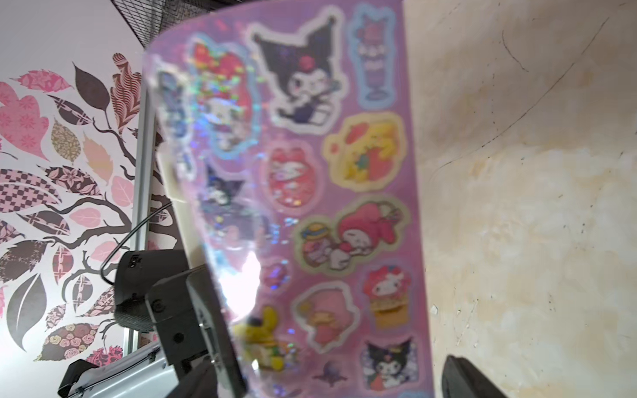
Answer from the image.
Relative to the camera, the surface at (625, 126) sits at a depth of 19.5 cm.
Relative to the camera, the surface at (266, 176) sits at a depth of 7.0 cm.
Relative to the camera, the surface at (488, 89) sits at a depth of 31.3 cm.
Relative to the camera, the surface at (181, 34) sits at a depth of 6.5 cm.
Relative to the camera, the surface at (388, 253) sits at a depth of 7.5 cm.
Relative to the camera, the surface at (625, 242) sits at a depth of 18.6 cm.
